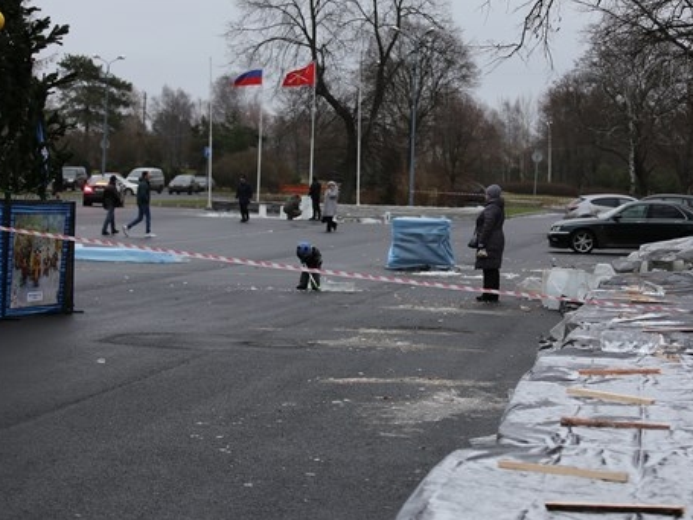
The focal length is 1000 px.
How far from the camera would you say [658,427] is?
5.67m

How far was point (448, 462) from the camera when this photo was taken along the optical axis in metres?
4.96

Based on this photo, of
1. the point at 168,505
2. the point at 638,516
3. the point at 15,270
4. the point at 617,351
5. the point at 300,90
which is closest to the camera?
the point at 638,516

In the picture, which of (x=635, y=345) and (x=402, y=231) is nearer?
(x=635, y=345)

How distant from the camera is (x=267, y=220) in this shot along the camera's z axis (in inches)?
1644

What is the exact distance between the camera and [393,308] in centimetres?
1436

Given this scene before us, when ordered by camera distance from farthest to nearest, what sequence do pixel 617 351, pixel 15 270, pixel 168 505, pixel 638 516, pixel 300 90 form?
pixel 300 90 > pixel 15 270 > pixel 617 351 > pixel 168 505 > pixel 638 516

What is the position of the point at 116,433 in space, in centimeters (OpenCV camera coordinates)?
(-159, 120, 704)

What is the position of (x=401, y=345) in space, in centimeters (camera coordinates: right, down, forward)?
(61, 94, 1109)

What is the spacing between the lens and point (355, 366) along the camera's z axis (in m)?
9.71

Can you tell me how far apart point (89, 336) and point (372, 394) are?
14.1ft

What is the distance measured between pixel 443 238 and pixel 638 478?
1550 centimetres

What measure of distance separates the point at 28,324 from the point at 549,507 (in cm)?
915

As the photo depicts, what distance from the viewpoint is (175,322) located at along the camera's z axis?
41.4ft

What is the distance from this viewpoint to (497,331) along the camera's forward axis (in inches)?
486

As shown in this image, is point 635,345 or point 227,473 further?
point 635,345

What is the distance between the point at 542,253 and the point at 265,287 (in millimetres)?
12370

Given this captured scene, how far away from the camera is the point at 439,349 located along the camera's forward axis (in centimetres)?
1084

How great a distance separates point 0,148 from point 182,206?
42388 millimetres

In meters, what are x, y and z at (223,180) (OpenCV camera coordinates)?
(-9.54, -6.14, 78.01)

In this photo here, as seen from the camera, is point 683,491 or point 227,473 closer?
point 683,491

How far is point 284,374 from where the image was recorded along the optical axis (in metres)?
9.27

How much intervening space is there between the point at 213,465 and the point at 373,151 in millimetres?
64095
